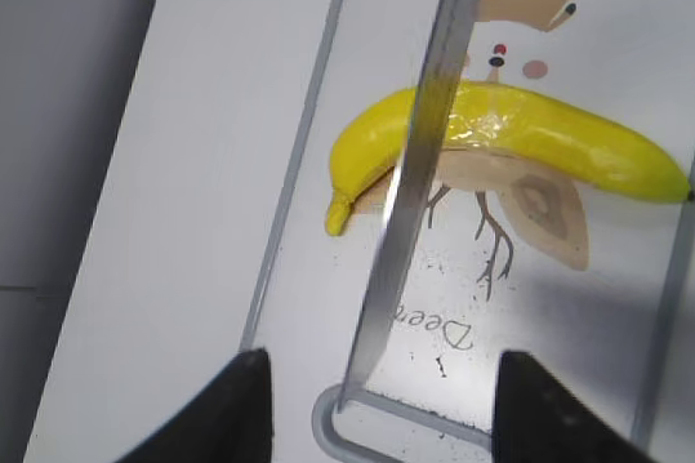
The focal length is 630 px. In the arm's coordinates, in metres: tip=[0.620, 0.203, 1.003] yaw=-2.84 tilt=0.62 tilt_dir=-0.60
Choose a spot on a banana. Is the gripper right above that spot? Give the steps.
Banana: at (509, 146)
Spot straight below the gripper: (552, 344)
Gap right in the picture ≈ -0.014 m
Gap up in the picture ≈ 0.096 m
Picture right, in the arm's axes = (cos(yaw), sin(yaw)) = (cos(-2.84), sin(-2.84)) = (-0.955, -0.297)
Picture up, in the arm's axes = (-sin(yaw), cos(yaw)) = (0.297, -0.955)
Move = gap right × picture right + gap up × picture up = -0.014 × (-0.955, -0.297) + 0.096 × (0.297, -0.955) = (0.042, -0.088) m
New position = tip + move = (0.620, 0.203) + (0.042, -0.088) = (0.662, 0.115) m
Distance to move = √(0.042² + (-0.088)²) = 0.098 m
Lined up (within 0.02 m)? 0.098 ≥ 0.02, so no
